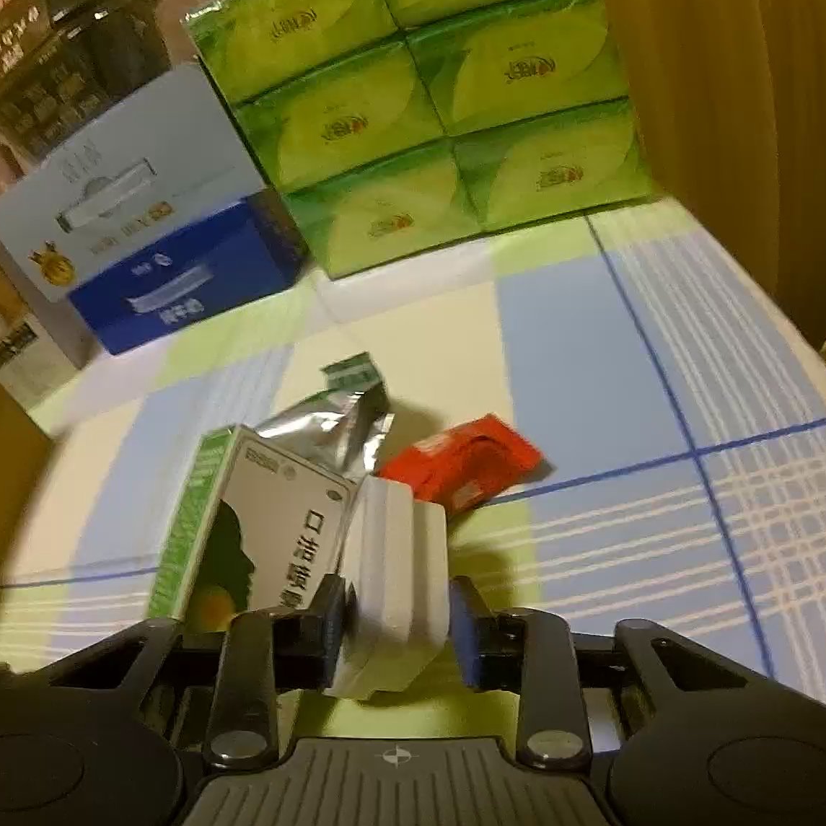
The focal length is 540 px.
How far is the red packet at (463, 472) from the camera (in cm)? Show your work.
Actual size ≈ 3.5 cm
Edge pixels: (443, 431), (479, 503)
Size in the image = sqrt((479 - 443)^2 + (503 - 431)^2) = 80 px
Distance = focal length * actual size / size in the image = 540 * 3.5 / 80 = 23.6 cm
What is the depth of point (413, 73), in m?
0.29
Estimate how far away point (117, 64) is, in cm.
30.2
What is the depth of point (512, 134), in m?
0.31
